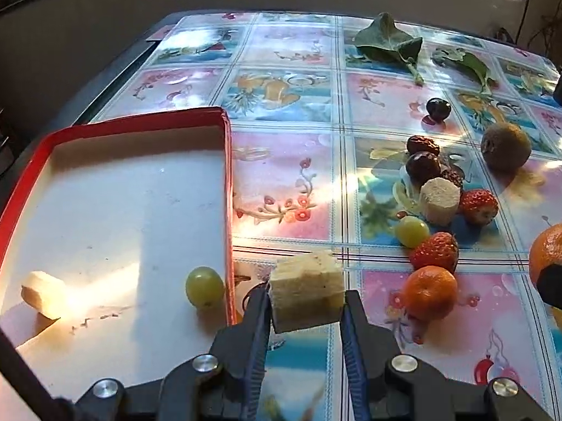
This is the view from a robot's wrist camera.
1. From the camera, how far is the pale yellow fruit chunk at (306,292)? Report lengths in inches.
It's 4.4 inches away.
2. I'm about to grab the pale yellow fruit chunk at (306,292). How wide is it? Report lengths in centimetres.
It measures about 2.6 centimetres.
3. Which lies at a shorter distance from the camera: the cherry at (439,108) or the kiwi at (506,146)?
The kiwi, it seems.
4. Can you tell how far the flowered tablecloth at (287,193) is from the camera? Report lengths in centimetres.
About 26.3 centimetres.
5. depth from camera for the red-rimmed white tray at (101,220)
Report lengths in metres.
I'd say 0.230 metres.
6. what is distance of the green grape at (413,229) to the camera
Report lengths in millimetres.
222 millimetres, roughly.
